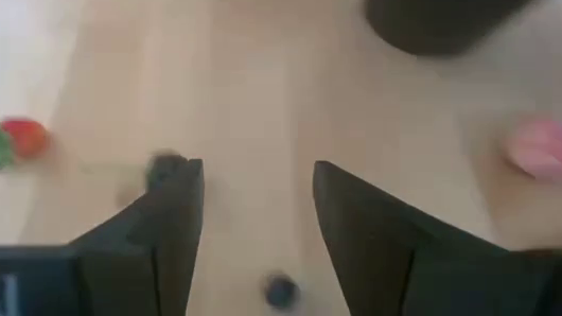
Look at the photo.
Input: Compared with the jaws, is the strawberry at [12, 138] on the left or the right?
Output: left
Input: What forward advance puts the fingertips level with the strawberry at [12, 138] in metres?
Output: 0.084
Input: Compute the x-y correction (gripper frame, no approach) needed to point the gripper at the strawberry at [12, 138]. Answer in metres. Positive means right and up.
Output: [-0.137, -0.020]
